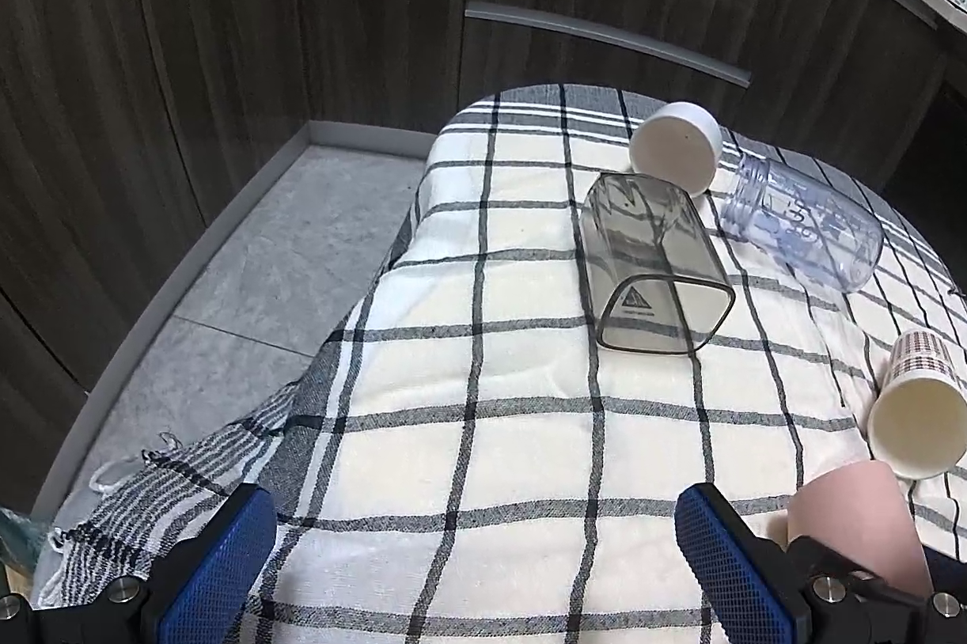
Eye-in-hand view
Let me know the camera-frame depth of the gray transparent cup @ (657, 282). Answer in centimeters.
28.5 cm
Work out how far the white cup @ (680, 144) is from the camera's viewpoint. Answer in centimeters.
30.9 cm
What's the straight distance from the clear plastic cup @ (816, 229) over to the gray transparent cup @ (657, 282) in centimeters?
13.0 cm
